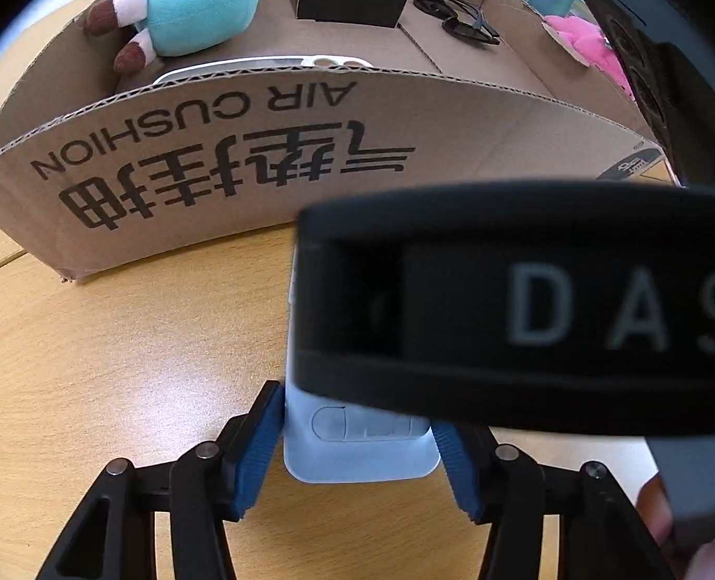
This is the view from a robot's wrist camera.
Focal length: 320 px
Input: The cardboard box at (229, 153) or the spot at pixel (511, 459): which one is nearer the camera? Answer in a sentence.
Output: It looks like the spot at pixel (511, 459) is nearer.
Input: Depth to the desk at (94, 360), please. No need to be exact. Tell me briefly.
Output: Approximately 110 millimetres.
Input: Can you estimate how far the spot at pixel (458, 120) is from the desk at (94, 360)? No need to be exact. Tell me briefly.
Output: Around 199 millimetres, point to point.
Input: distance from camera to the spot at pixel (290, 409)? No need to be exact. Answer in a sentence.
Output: It's roughly 111 millimetres from the lens.
